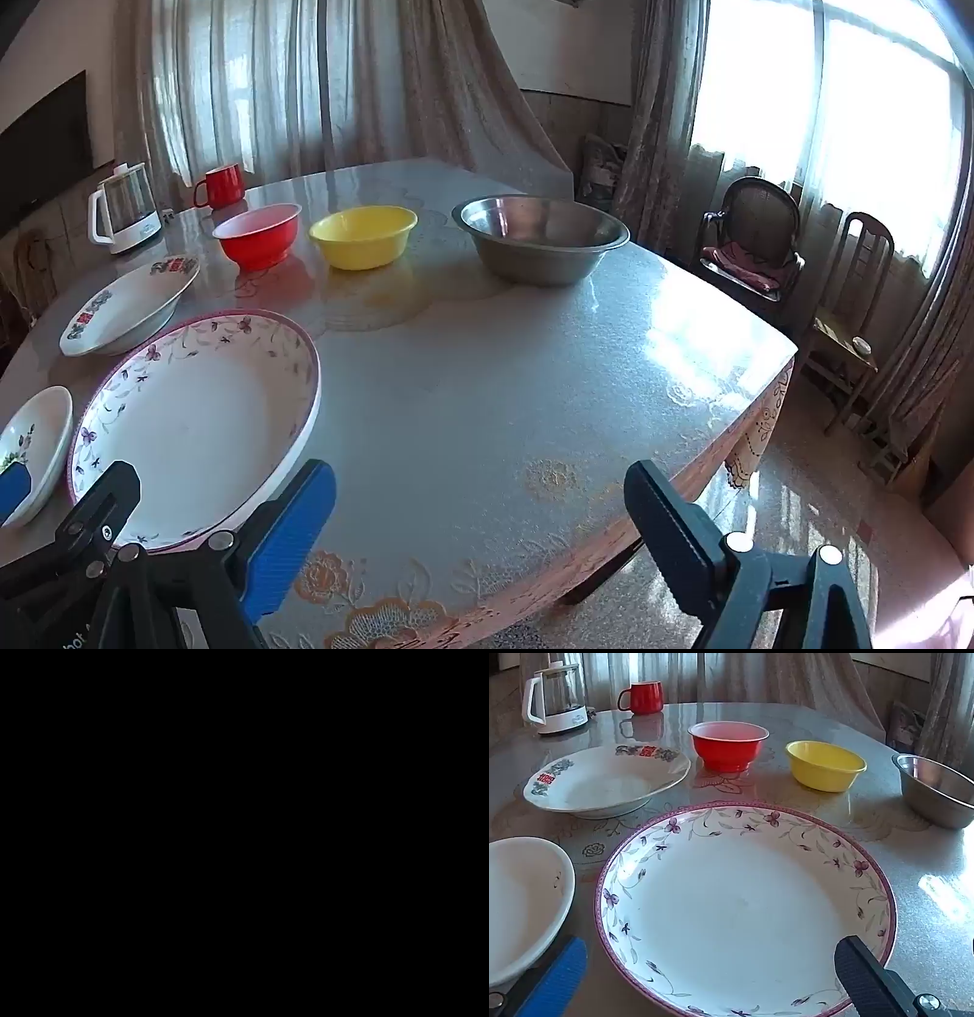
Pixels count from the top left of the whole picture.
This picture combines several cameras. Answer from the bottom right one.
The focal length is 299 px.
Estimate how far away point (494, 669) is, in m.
1.326
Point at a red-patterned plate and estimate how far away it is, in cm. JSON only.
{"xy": [608, 781], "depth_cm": 37.0}
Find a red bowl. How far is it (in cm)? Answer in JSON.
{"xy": [728, 744], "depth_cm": 36.4}
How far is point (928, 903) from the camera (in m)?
0.210
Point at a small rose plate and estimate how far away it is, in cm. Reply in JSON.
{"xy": [493, 913], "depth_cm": 18.5}
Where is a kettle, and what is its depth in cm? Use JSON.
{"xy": [556, 698], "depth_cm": 56.5}
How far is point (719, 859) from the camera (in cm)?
24.4
